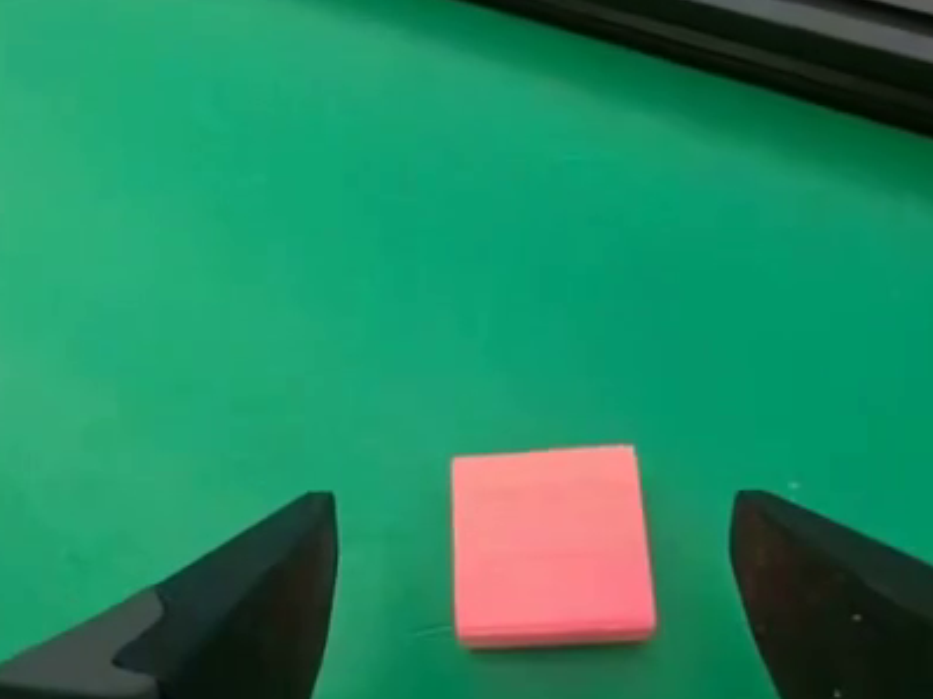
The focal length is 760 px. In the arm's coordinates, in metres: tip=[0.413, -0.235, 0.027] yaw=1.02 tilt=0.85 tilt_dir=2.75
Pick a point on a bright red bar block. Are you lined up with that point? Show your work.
Bright red bar block: pixel (552, 524)
Going straight down, the gripper lands at: (540, 556)
Offset right in the picture ≈ 0.003 m
Offset up in the picture ≈ 0.005 m
Picture right, in the arm's axes = (cos(yaw), sin(yaw)) = (cos(1.02), sin(1.02)) = (0.523, 0.852)
Picture up, in the arm's axes = (-sin(yaw), cos(yaw)) = (-0.852, 0.523)
Move = offset right * picture right + offset up * picture up = 0.003 * (0.523, 0.852) + 0.005 * (-0.852, 0.523) = (-0.003, 0.005) m
Target = tip + move = (0.413, -0.235) + (-0.003, 0.005) = (0.410, -0.230) m
Distance to move = sqrt((-0.003)^2 + 0.005^2) = 0.006 m
Lined up (within 0.02 m)? 0.006 < 0.02, so yes
